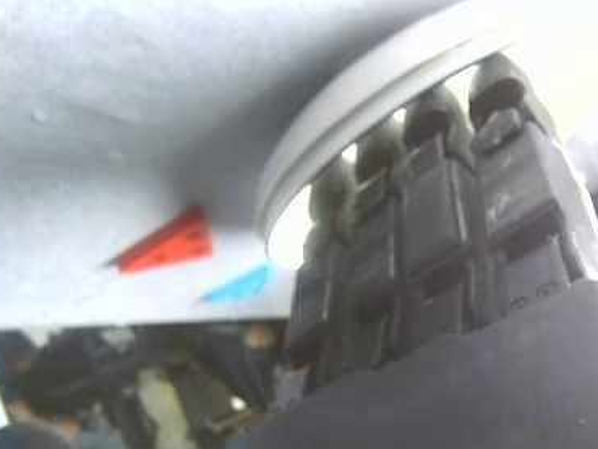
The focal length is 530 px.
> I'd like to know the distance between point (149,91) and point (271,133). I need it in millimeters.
64 millimeters
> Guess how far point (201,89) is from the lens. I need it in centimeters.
18.1 centimeters
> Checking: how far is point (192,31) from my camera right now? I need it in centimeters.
15.6 centimeters
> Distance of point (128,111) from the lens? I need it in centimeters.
17.5 centimeters
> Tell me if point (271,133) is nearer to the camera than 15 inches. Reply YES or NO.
YES
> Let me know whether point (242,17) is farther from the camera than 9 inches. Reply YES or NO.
NO
